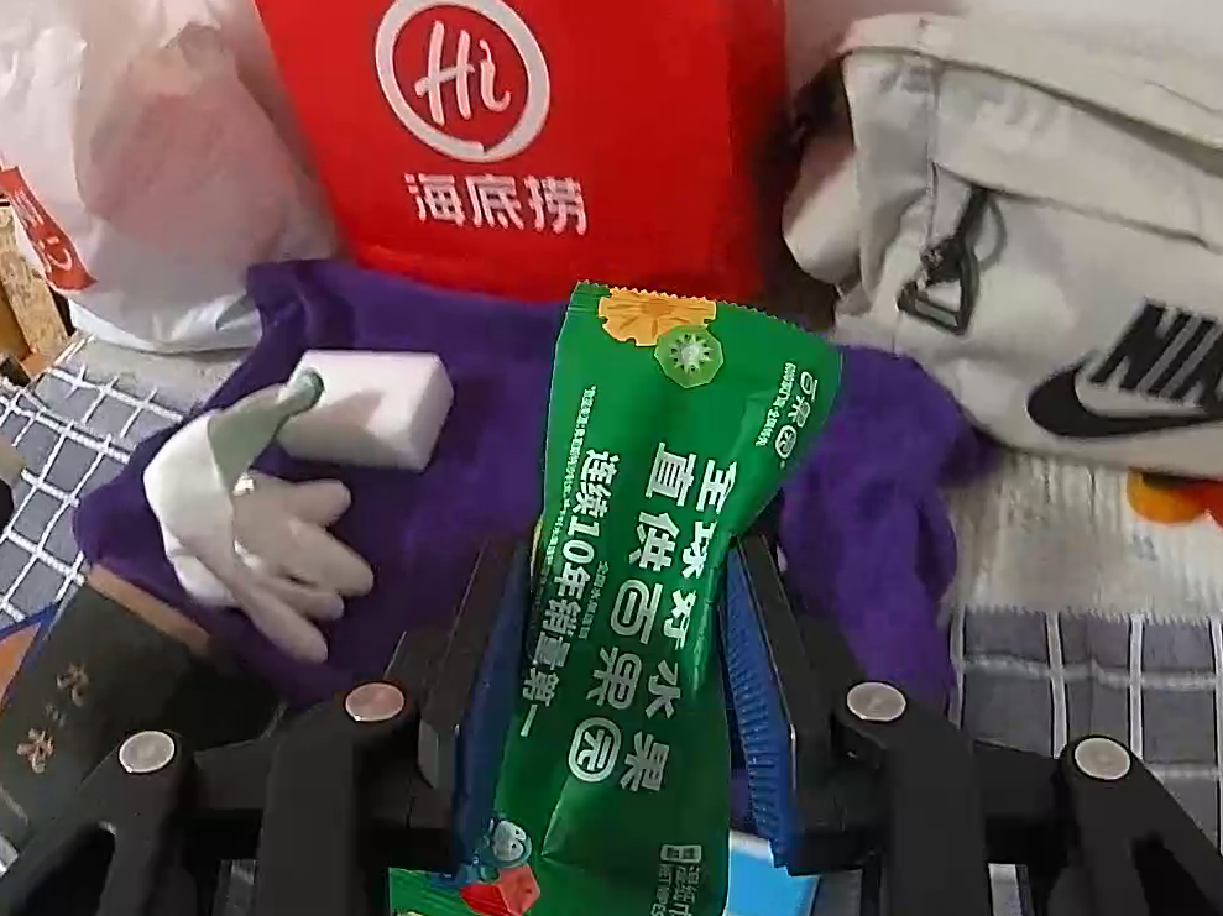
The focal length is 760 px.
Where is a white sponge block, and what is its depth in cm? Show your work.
Pixel: (386, 407)
Edges: (361, 465), (371, 351)
Apparent size = √((371 − 361)² + (465 − 351)²) = 114 px
Physical size ≈ 5.5 cm
Distance from the camera = focal length × physical size / apparent size = 760 × 5.5 / 114 = 36.7 cm
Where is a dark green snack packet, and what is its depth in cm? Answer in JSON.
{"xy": [681, 407], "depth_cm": 12.1}
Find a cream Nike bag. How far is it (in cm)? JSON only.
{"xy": [1155, 262], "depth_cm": 23.7}
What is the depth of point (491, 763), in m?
0.08
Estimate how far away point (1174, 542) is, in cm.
26.8
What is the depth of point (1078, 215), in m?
0.25
